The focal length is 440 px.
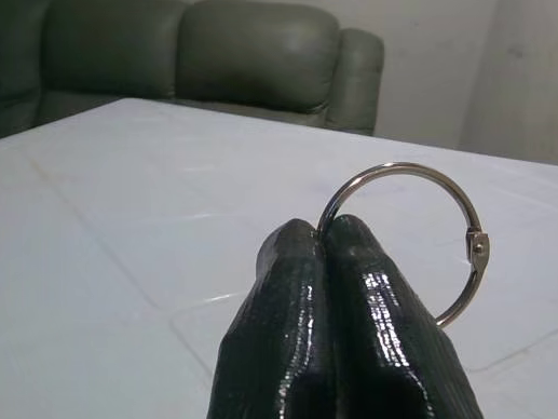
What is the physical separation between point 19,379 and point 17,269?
0.319 feet

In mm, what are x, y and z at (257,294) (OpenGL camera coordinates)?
(-3, -13, -69)

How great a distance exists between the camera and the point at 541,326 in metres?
0.275

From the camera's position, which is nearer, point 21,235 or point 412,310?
point 412,310

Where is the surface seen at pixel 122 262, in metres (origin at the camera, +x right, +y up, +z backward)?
(-0.104, -0.035, -0.290)

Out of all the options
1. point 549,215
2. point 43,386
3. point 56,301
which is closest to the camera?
point 43,386

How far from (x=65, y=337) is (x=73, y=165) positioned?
27.1 centimetres

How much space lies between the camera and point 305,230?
92 mm

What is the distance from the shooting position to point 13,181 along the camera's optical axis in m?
0.395

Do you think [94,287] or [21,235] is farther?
[21,235]

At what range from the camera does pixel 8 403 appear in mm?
182

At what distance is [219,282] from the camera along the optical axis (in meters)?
0.280

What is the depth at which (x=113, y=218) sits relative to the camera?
34.8cm

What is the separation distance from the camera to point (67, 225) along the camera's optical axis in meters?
0.330

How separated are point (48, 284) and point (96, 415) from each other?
10.8 centimetres

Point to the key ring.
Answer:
(403, 241)

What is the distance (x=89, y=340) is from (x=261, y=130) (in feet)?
1.960

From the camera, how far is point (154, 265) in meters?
0.292
